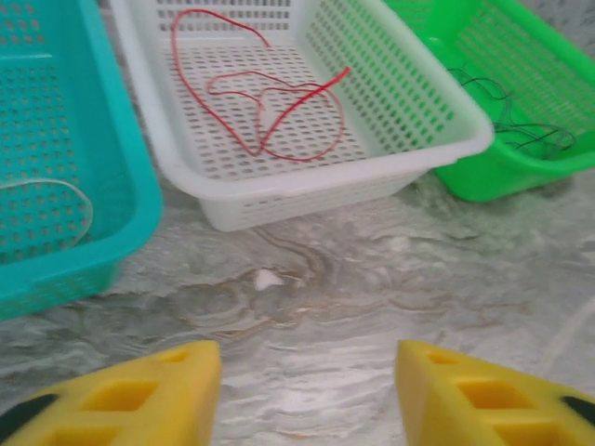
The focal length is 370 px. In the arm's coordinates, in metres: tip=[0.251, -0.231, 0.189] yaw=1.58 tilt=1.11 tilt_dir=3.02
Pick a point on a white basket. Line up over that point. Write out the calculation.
White basket: pixel (414, 123)
Where the gripper would land: (238, 440)
Offset right in the picture ≈ 0.133 m
Offset up in the picture ≈ 0.261 m
Picture right, in the arm's axes = (cos(yaw), sin(yaw)) = (cos(1.58), sin(1.58)) = (-0.009, 1.000)
Picture up, in the arm's axes = (-sin(yaw), cos(yaw)) = (-1.000, -0.009)
Move = offset right × picture right + offset up × picture up = 0.133 × (-0.009, 1.000) + 0.261 × (-1.000, -0.009) = (-0.262, 0.131) m
Goal = tip + move = (0.251, -0.231) + (-0.262, 0.131) = (-0.011, -0.100) m
Length of the move = √((-0.262)² + 0.131²) = 0.293 m
Already lined up (within 0.02 m)? 0.293 ≥ 0.02, so no
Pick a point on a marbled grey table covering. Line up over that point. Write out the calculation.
Marbled grey table covering: pixel (309, 301)
Where the gripper would land: (238, 440)
Offset right in the picture ≈ 0.045 m
Offset up in the picture ≈ 0.098 m
Picture right, in the arm's axes = (cos(yaw), sin(yaw)) = (cos(1.58), sin(1.58)) = (-0.009, 1.000)
Picture up, in the arm's axes = (-sin(yaw), cos(yaw)) = (-1.000, -0.009)
Move = offset right × picture right + offset up × picture up = 0.045 × (-0.009, 1.000) + 0.098 × (-1.000, -0.009) = (-0.098, 0.044) m
Goal = tip + move = (0.251, -0.231) + (-0.098, 0.044) = (0.153, -0.187) m
Length of the move = √((-0.098)² + 0.044²) = 0.107 m
Already lined up (within 0.02 m)? 0.107 ≥ 0.02, so no
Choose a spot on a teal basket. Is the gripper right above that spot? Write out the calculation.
Teal basket: pixel (69, 125)
Where the gripper would land: (238, 440)
Offset right in the picture ≈ -0.182 m
Offset up in the picture ≈ 0.241 m
Picture right, in the arm's axes = (cos(yaw), sin(yaw)) = (cos(1.58), sin(1.58)) = (-0.009, 1.000)
Picture up, in the arm's axes = (-sin(yaw), cos(yaw)) = (-1.000, -0.009)
Move = offset right × picture right + offset up × picture up = -0.182 × (-0.009, 1.000) + 0.241 × (-1.000, -0.009) = (-0.239, -0.184) m
Goal = tip + move = (0.251, -0.231) + (-0.239, -0.184) = (0.012, -0.415) m
Length of the move = √((-0.239)² + (-0.184)²) = 0.302 m
Lined up (within 0.02 m)? 0.302 ≥ 0.02, so no
